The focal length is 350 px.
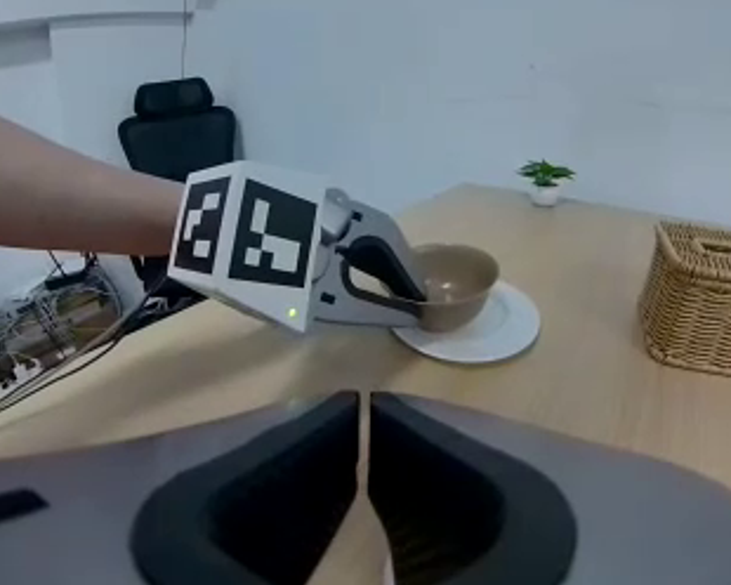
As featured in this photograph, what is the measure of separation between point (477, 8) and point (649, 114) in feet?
1.537

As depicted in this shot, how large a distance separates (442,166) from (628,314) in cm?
68.4

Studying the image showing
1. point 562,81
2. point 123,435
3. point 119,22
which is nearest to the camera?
point 123,435

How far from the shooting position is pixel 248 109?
54.36 inches

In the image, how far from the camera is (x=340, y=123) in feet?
3.572

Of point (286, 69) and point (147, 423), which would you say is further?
point (286, 69)

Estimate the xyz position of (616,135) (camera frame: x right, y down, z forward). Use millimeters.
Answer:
(534, -309, 606)

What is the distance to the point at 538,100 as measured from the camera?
2.230ft

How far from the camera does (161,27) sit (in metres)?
1.230

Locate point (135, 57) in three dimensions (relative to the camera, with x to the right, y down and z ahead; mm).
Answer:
(-1068, -1022, 1226)

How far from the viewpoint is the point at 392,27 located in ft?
2.687

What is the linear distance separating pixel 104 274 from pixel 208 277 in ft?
5.312

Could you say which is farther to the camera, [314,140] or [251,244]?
[314,140]

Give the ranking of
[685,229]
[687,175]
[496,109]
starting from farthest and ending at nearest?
1. [496,109]
2. [687,175]
3. [685,229]

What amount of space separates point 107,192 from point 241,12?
1485mm

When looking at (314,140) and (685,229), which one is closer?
(685,229)

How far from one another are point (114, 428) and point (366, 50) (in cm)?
107.5

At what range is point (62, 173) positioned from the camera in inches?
7.84

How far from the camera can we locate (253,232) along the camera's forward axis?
17.3 cm

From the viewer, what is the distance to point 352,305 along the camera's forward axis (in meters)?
0.262

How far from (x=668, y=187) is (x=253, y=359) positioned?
31.89 inches

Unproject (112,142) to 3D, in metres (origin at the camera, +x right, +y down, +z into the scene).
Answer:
(-1.167, -0.636, 1.322)

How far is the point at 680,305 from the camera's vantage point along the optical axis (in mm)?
249
